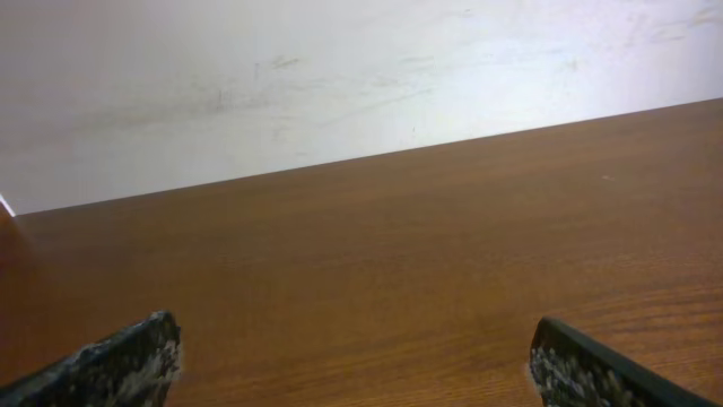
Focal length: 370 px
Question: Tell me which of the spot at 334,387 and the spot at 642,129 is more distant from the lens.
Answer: spot at 642,129

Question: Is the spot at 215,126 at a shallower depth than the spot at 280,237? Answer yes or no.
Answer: No.

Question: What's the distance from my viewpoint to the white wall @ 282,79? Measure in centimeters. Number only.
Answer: 56

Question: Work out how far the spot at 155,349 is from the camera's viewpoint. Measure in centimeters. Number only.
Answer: 8

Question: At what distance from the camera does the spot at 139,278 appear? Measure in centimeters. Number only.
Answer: 42

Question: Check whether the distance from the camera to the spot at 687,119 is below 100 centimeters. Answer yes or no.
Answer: Yes.

